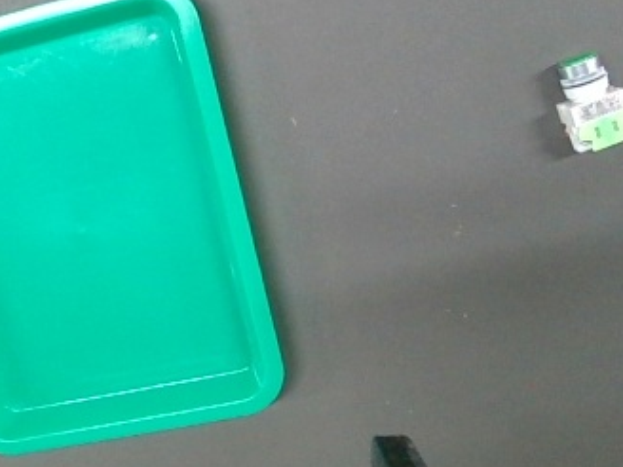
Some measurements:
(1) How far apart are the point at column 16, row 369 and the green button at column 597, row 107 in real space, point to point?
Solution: Approximately 47.8 cm.
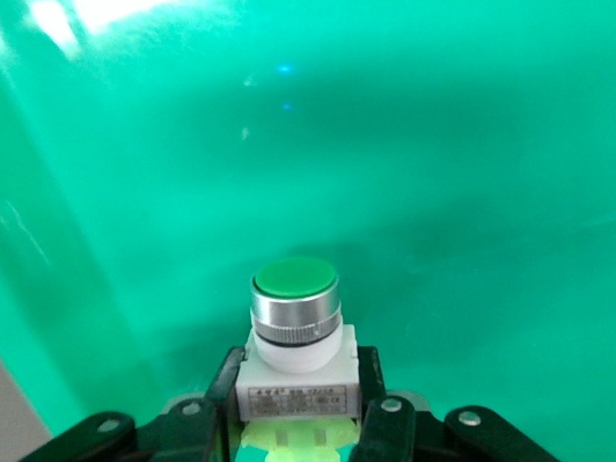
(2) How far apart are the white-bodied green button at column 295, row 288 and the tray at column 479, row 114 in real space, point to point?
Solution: Approximately 8.2 cm.
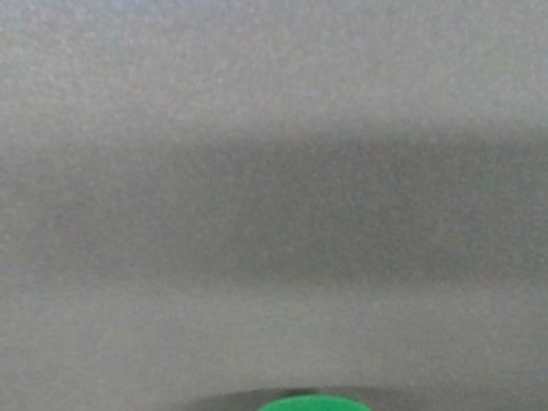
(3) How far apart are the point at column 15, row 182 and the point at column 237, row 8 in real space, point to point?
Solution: Approximately 5.3 cm.
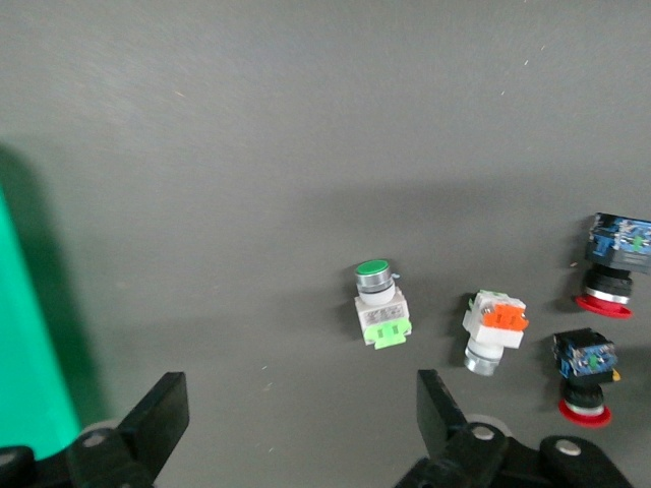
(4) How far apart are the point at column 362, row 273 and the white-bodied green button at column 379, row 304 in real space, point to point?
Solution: Approximately 2.7 cm.
